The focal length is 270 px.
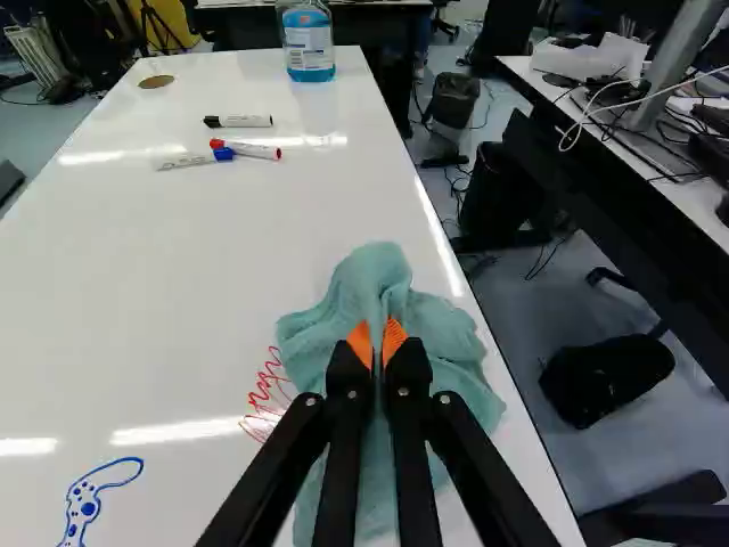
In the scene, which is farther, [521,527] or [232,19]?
[232,19]

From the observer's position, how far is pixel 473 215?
4.395 feet

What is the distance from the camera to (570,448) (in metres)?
0.900

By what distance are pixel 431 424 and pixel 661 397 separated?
4.684 ft

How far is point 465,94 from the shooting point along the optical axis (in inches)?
62.70

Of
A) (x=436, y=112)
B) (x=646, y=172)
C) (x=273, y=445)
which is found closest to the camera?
(x=273, y=445)

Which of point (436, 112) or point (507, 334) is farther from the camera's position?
point (436, 112)

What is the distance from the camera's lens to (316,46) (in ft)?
1.867

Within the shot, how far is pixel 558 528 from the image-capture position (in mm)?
190

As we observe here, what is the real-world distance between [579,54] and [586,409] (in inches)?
39.75

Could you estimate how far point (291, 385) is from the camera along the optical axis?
239 mm

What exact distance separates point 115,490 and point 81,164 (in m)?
0.478

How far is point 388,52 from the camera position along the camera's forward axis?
5.434 ft

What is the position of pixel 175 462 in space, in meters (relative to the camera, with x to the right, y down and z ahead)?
(-0.151, 0.134, 0.203)

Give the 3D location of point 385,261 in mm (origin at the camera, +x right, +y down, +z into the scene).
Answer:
(8, -20, 227)

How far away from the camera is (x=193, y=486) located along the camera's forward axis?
195 mm

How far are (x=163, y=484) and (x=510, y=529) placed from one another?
23.9 centimetres

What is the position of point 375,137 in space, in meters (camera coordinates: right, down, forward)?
(-0.001, -0.267, 0.488)

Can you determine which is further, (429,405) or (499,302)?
(499,302)

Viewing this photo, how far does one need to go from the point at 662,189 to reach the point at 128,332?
74.7 centimetres

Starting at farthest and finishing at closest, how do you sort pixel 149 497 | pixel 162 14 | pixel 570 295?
pixel 162 14 → pixel 570 295 → pixel 149 497

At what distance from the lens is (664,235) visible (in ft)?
1.449

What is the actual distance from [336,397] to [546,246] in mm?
1624
